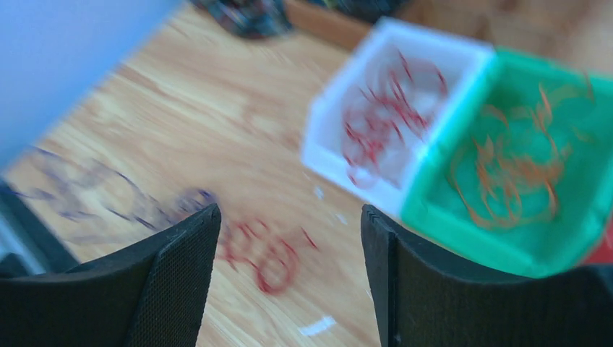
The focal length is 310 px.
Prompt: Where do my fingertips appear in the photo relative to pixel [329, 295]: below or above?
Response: Above.

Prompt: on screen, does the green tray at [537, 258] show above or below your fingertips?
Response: Below.

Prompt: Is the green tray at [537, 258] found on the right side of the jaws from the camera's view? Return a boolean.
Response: True

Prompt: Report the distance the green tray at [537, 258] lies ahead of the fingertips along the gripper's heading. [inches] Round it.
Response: 1 in.

